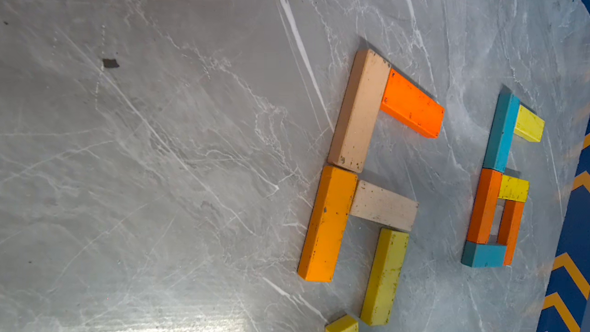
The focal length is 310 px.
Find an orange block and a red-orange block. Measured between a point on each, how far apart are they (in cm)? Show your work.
Orange block: pixel (413, 109), depth: about 28.2 cm
Red-orange block: pixel (508, 233), depth: about 44.4 cm
Difference across the image: about 23.5 cm
Depth difference = 44.4 - 28.2 = 16.2 cm
Distance = sqrt(difference across the image^2 + depth difference^2) = sqrt(23.5^2 + 16.2^2) = 28.5 cm
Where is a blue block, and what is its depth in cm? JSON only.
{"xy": [508, 103], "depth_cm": 38.3}
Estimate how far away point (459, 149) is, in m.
0.362
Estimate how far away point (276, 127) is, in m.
0.223
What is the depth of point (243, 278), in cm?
22.7
